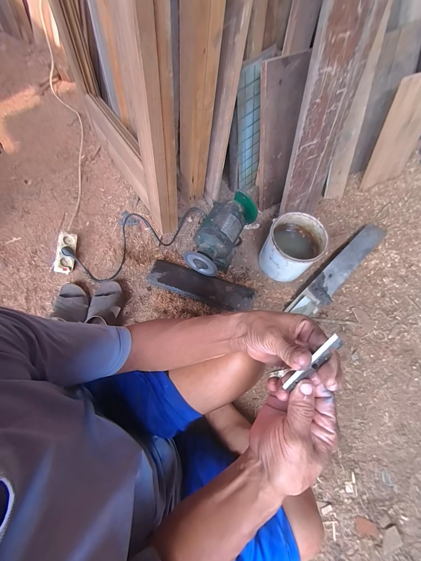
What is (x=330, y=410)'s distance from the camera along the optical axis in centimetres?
25.1

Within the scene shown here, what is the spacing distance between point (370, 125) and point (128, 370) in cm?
117.6

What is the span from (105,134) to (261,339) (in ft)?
3.797

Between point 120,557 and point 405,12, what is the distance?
133.8 centimetres

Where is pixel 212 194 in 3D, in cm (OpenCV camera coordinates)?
(1.0, -34.1, 89.2)

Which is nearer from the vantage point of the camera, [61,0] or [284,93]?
[284,93]

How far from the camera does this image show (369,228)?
34.10 inches

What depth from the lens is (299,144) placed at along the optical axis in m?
0.644

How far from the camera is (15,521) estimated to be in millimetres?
169

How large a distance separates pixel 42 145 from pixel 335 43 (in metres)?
1.379

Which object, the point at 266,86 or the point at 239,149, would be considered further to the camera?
the point at 239,149

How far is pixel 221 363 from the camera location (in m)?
0.361

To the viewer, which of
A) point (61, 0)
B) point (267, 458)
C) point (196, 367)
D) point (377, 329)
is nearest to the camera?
point (267, 458)

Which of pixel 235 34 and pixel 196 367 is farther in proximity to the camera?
pixel 235 34

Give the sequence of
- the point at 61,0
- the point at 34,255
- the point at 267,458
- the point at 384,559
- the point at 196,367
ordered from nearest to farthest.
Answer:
the point at 267,458 → the point at 196,367 → the point at 384,559 → the point at 34,255 → the point at 61,0

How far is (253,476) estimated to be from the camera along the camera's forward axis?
0.254m

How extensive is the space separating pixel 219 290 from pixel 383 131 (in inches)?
33.22

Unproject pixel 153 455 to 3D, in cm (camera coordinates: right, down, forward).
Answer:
(-10.2, 31.3, 40.1)

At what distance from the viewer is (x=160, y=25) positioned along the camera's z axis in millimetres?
413

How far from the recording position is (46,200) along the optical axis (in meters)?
1.016

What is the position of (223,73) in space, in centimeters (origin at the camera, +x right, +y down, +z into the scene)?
(3.5, -57.7, 62.4)

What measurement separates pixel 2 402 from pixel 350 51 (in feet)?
2.892

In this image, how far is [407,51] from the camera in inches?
27.65
